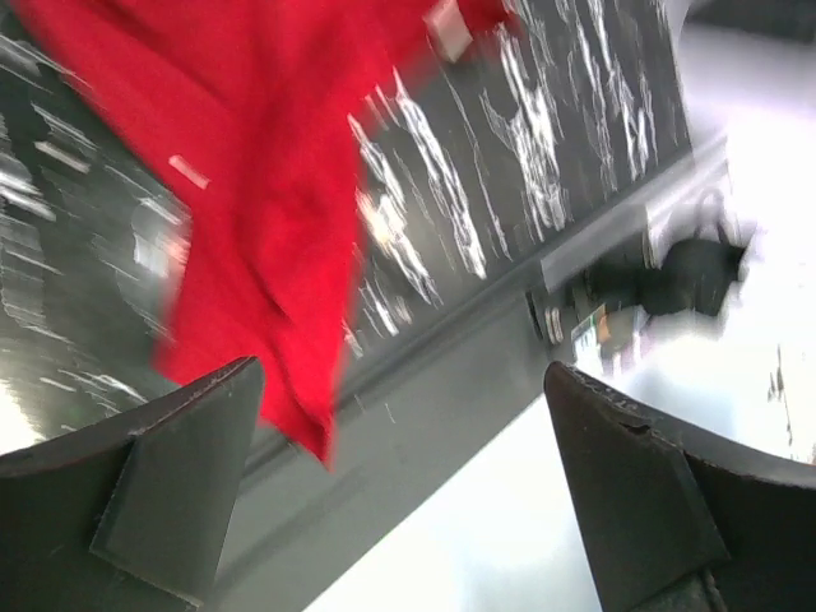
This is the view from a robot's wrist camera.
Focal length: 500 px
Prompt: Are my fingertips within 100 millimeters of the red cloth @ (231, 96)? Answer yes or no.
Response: No.

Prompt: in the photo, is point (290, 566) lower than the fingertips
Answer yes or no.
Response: Yes.

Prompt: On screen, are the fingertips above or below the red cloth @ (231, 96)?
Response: Below.

